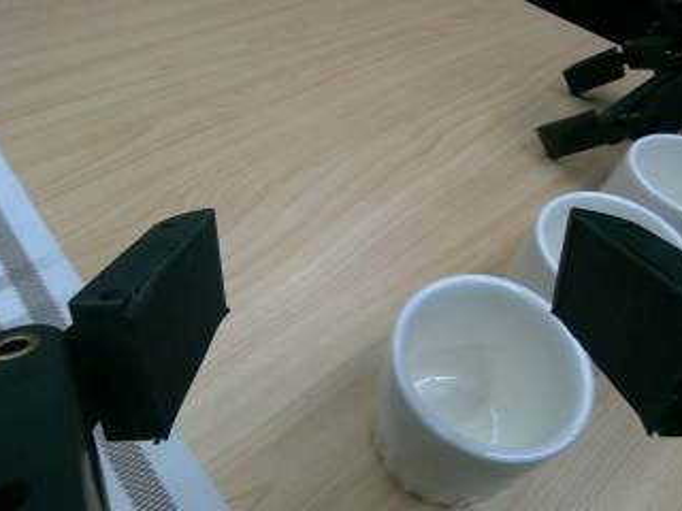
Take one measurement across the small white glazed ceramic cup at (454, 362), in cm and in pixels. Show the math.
Physical span ≈ 6.0 cm
Endpoints: (413, 299), (525, 470)
Span in pixels = √((525 - 413)² + (470 - 299)²) = 204 px
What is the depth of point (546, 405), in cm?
16.5
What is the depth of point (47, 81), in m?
0.328
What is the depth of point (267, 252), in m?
0.250
